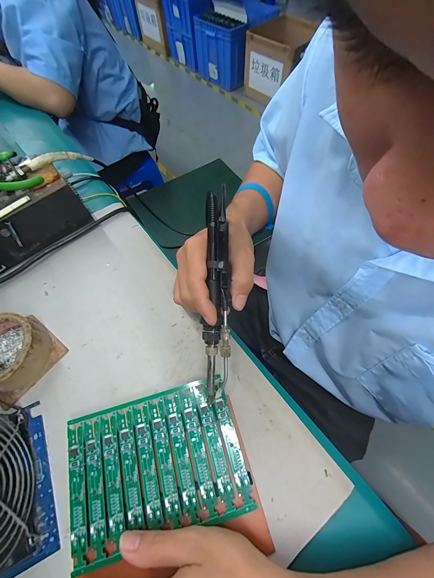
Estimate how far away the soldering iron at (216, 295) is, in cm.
25.0
